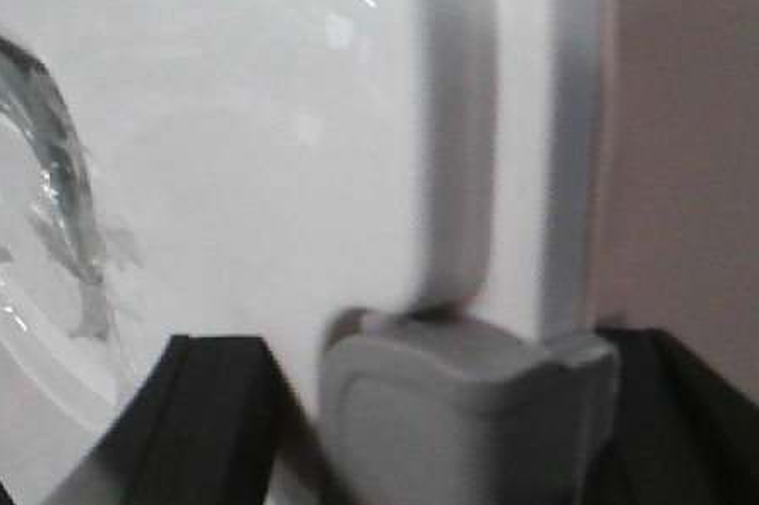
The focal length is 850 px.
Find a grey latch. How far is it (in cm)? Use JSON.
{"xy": [463, 430], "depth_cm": 8.8}
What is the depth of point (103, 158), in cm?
15.7
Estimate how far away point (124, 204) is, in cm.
15.5
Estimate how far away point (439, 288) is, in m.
0.100
